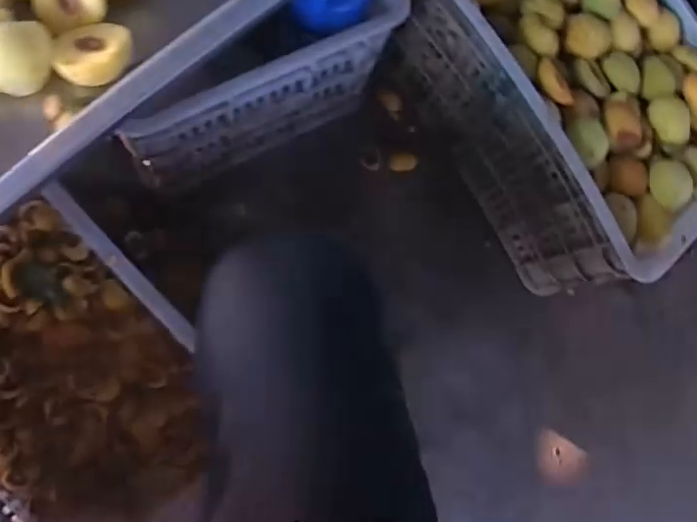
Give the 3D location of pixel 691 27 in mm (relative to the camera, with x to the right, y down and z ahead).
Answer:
(515, -300, 715)

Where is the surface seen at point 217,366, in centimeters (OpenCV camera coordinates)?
(-8.5, 7.1, 39.2)

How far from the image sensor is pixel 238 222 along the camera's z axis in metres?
0.845

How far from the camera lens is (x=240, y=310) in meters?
0.389

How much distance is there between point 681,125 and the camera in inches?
26.61

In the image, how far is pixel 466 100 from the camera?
2.560 ft

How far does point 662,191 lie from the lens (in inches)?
26.63

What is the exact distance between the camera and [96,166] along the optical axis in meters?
0.756

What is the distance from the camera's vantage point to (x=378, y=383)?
423mm

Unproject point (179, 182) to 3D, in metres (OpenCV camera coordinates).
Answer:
(-0.227, -0.106, 0.786)

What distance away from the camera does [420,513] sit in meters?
0.439

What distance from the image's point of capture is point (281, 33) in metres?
0.660

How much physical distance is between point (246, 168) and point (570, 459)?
26.14 inches
